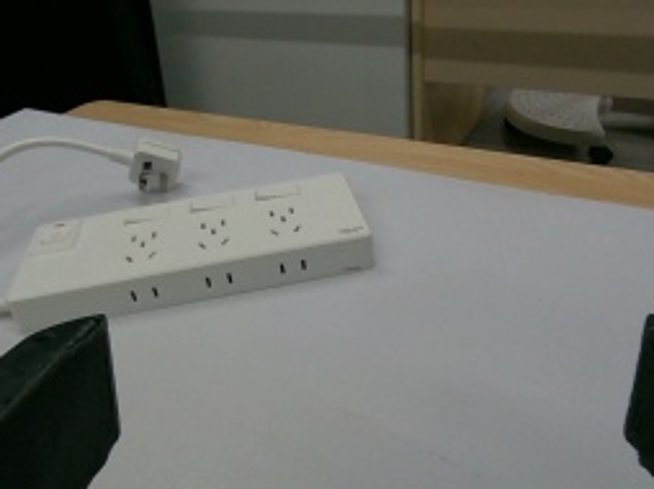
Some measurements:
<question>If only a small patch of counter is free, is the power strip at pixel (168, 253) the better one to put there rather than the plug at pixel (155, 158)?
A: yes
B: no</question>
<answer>B</answer>
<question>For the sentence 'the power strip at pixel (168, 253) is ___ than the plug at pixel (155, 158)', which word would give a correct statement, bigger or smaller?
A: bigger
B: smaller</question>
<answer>A</answer>
